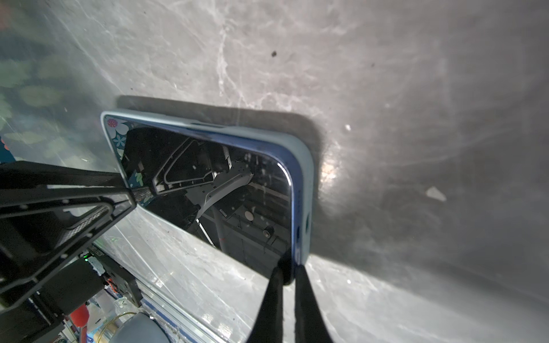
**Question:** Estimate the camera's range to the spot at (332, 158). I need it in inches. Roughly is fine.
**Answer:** 3 in

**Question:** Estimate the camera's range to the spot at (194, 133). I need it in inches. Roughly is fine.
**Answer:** 4 in

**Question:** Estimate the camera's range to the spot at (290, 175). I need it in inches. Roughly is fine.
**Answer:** 3 in

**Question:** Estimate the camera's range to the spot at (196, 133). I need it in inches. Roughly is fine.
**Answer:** 4 in

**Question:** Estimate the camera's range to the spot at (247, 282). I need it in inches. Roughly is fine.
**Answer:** 6 in

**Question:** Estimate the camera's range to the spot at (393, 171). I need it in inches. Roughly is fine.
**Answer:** 3 in

